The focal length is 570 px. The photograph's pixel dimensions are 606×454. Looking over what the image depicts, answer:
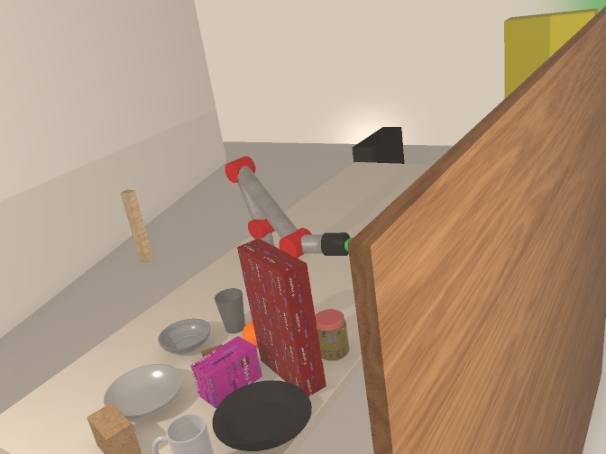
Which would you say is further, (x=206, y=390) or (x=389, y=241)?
(x=206, y=390)

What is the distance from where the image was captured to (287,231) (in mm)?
1388

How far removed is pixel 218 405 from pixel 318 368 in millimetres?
220

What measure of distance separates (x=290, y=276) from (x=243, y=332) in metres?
0.340

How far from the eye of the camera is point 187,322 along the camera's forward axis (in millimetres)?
1475

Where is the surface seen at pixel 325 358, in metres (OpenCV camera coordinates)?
(0.051, 0.297, 1.294)

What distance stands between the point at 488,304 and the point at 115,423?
736 millimetres

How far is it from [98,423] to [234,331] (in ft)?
1.429

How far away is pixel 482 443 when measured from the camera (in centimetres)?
81.3

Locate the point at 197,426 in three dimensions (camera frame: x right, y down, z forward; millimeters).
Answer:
(-190, 362, 1031)

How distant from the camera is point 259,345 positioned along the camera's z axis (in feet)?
4.294

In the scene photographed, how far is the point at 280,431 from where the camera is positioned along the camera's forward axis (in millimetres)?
1109

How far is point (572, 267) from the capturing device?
1.389 m

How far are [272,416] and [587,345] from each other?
1186 millimetres

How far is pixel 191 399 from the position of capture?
1240mm

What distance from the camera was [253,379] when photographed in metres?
1.263

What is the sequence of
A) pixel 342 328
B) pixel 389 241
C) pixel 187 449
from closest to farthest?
pixel 389 241 < pixel 187 449 < pixel 342 328

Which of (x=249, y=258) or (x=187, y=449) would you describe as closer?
(x=187, y=449)

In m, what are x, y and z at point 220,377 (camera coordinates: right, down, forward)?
(-0.173, 0.316, 1.194)

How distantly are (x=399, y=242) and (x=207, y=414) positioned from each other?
83.7 cm

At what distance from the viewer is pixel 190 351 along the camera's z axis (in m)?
1.375

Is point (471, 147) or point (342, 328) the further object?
point (342, 328)

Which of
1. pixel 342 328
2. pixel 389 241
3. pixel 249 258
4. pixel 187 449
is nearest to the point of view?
pixel 389 241
